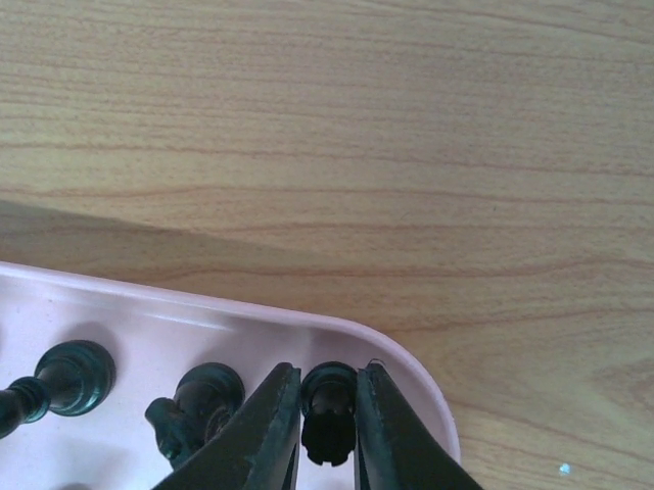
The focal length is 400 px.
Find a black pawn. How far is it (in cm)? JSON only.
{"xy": [74, 378], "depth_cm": 9.8}
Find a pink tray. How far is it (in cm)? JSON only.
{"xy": [159, 332], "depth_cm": 10.8}
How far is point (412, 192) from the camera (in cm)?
10.9
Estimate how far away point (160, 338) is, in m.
0.108
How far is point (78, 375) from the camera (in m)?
0.099
